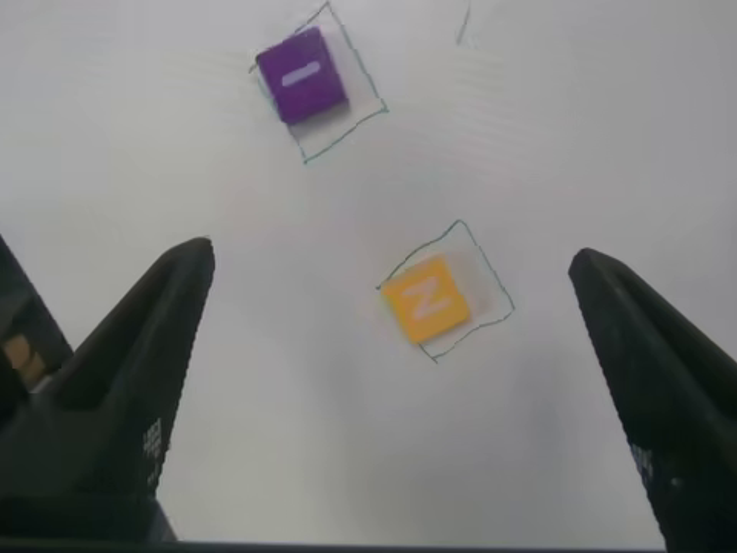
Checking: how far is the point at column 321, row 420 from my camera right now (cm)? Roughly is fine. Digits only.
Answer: 25
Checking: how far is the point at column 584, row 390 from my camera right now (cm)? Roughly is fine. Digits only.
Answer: 24
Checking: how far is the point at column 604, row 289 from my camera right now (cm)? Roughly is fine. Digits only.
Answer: 12
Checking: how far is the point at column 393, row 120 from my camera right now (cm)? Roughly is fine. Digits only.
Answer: 22
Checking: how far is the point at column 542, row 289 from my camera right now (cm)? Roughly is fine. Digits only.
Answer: 23
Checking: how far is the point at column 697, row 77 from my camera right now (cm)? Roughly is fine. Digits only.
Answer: 21
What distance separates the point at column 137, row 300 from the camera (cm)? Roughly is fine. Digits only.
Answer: 10
